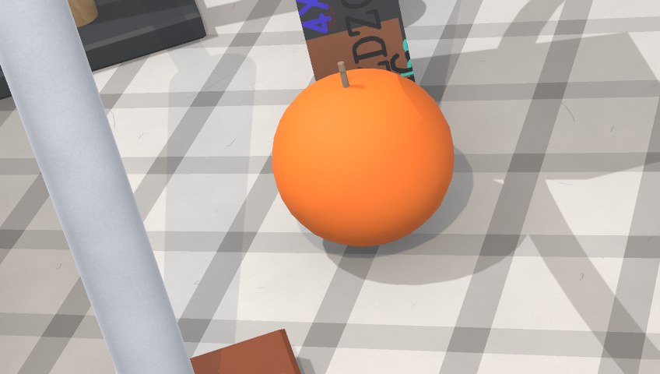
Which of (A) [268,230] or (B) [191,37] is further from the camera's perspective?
(B) [191,37]

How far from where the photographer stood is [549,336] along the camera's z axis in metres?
0.54

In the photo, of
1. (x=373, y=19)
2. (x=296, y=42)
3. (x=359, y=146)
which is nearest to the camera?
(x=359, y=146)

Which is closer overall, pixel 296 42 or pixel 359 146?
pixel 359 146

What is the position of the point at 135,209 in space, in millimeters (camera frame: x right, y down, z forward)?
(-58, 7, 458)

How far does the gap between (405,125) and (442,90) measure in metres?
0.12

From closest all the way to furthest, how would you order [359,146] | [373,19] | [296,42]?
[359,146], [373,19], [296,42]

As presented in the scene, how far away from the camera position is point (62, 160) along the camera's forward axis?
43.6 cm

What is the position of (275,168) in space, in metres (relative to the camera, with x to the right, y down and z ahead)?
(-0.021, -0.007, 0.590)

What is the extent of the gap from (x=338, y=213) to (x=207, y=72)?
0.20 meters

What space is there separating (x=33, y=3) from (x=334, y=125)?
179 mm

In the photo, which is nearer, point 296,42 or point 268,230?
point 268,230

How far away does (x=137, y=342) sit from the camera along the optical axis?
0.47 m

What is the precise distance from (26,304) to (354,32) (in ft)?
0.56

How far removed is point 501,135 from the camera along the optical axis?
65.1cm

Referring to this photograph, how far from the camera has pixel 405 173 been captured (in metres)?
0.57

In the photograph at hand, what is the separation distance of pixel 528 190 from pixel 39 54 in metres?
0.26

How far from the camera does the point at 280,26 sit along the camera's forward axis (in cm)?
77.5

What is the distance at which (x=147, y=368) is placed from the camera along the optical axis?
0.48 meters

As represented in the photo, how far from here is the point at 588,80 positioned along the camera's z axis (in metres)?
0.67

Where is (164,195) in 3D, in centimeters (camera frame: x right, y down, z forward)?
(-7.2, 0.4, 66.7)

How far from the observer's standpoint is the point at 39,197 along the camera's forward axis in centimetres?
68.8

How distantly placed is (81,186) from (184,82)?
0.31 metres
